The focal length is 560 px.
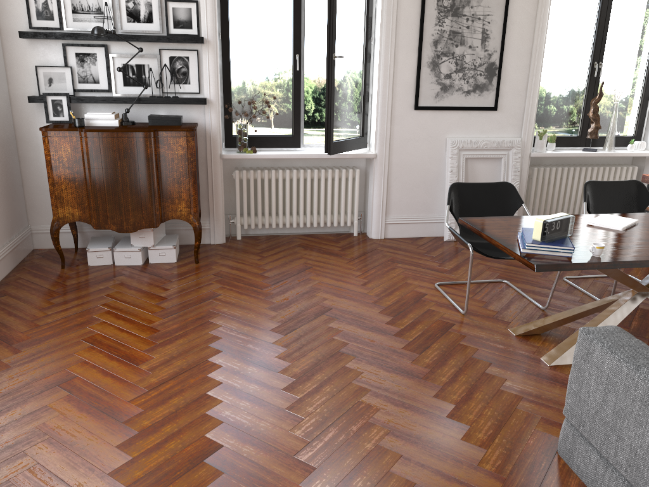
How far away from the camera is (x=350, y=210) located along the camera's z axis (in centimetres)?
598

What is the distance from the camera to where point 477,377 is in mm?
3286

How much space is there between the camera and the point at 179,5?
195 inches

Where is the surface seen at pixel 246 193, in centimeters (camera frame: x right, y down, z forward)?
(-79, -63, 574)

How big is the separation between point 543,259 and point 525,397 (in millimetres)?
767

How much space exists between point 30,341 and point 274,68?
340 cm

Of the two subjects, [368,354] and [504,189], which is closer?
[368,354]

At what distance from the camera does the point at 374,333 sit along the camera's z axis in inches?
150

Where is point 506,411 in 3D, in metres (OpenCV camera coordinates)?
(0.96, 0.82, 2.96)

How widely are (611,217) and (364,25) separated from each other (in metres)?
3.02

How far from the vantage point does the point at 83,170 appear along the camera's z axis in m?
4.67

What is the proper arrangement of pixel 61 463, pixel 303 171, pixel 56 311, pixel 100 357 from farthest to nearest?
pixel 303 171 > pixel 56 311 > pixel 100 357 > pixel 61 463

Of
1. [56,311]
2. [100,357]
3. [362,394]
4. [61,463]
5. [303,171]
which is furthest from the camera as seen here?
[303,171]

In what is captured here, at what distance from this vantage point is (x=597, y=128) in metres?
6.10

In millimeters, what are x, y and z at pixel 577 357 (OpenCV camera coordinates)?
(1110, 446, 2470)

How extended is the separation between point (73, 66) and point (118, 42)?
1.46 ft

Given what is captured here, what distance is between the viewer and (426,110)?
223 inches

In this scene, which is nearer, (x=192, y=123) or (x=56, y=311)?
(x=56, y=311)

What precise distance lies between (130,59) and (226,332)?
2.66 meters

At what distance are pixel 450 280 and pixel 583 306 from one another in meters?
1.24

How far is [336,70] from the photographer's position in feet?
17.1

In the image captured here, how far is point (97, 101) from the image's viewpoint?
496 cm

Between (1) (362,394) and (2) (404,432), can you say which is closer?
(2) (404,432)
